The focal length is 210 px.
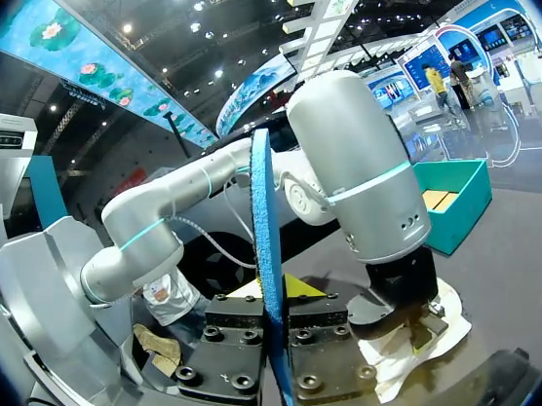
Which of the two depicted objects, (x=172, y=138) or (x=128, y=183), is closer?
(x=128, y=183)

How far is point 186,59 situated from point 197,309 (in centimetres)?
622.3

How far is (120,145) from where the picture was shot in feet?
19.29

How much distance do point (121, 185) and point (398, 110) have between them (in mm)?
9879

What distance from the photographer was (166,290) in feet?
3.63

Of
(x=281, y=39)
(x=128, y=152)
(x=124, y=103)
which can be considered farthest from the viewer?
(x=128, y=152)

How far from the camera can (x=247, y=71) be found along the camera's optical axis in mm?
6238

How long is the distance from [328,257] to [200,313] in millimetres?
949

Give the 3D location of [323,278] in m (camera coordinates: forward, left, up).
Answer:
(0.709, -0.190, -0.280)

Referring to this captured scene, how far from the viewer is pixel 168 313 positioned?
3.598 ft

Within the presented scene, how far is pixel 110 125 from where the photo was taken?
4907mm

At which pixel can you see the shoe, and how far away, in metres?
(159, 349), 1.349 metres

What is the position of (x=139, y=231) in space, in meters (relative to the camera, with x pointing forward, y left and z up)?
(0.329, 0.245, -0.053)

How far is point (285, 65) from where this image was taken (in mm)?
6173

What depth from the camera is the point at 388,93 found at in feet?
20.09

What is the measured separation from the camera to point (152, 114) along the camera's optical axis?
18.473 feet

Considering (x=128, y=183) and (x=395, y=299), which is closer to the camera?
(x=395, y=299)

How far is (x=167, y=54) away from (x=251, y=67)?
317.0 centimetres

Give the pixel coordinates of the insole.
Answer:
[264,249]
